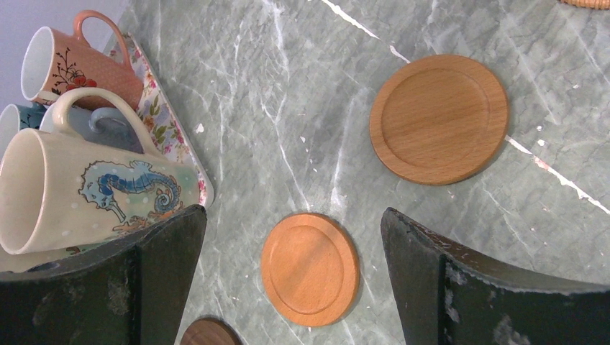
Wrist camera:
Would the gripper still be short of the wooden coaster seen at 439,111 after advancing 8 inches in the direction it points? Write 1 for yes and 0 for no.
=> 0
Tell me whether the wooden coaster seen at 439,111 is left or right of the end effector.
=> Right
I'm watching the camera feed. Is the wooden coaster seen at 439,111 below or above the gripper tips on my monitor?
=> Above
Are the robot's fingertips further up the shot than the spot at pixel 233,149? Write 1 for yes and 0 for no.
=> 0
